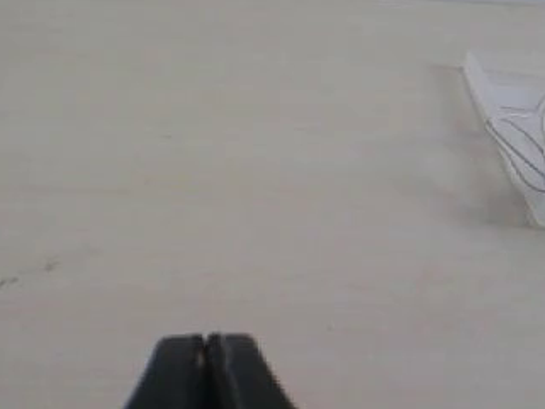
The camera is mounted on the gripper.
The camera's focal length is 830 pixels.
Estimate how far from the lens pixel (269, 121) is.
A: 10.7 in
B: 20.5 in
B
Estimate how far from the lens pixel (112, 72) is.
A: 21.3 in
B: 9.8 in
A
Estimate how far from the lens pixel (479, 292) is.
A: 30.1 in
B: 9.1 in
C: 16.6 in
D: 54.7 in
C
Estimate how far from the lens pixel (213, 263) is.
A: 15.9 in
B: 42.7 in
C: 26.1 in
A
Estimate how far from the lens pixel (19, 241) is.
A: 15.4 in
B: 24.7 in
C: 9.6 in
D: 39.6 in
A
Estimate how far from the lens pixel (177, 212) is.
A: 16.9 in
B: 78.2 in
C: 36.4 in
A
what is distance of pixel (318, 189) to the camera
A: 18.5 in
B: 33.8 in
A
